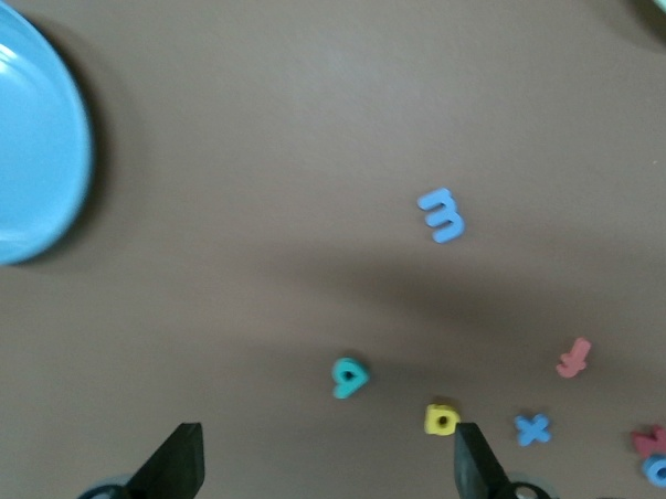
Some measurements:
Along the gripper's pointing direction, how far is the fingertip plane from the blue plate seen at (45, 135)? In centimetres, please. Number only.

17.5

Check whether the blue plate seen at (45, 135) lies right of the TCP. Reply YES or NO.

NO

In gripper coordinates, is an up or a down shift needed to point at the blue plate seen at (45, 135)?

up

